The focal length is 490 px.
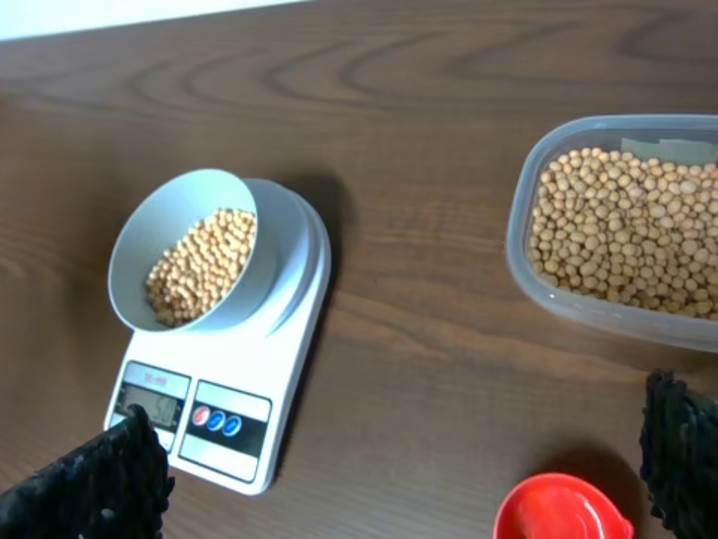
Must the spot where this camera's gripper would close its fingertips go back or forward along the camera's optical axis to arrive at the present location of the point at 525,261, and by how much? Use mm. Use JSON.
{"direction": "forward", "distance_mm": 156}

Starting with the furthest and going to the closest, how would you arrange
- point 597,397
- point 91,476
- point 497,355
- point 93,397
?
point 93,397 > point 497,355 > point 597,397 > point 91,476

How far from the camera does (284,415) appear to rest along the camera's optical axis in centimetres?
33.1

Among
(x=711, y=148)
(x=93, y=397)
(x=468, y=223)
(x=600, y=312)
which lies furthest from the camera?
(x=93, y=397)

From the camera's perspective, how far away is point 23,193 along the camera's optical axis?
585 millimetres

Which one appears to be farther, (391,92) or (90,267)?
(90,267)

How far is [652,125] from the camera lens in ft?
0.826

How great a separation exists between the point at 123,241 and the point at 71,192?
25.5cm

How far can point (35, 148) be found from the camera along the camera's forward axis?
2.015ft

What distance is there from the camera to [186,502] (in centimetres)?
35.1

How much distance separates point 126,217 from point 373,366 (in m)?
0.316

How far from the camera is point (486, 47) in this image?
1.338ft

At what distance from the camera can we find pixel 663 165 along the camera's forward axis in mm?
261

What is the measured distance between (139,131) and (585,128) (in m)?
0.470

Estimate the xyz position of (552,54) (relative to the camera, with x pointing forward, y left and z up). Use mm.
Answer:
(380, -156, 173)

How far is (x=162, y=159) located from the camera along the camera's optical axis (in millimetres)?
514

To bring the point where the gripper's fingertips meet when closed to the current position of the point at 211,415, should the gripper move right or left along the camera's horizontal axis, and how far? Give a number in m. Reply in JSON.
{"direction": "left", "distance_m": 0.108}

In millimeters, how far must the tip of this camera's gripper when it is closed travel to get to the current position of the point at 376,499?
234

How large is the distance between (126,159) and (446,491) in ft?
1.531

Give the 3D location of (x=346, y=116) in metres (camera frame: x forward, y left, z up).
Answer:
(0.437, 0.011, 0.138)

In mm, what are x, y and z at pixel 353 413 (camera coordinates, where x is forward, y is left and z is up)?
(329, 3, -97)

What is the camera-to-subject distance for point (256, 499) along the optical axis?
0.332 meters

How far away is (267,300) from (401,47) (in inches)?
10.62

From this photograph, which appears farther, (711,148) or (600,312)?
(711,148)

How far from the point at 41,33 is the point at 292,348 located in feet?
2.283

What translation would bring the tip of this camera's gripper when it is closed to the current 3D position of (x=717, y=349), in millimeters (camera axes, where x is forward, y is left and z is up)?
(110, -154, -1)

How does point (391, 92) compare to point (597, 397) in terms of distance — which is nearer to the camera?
point (597, 397)
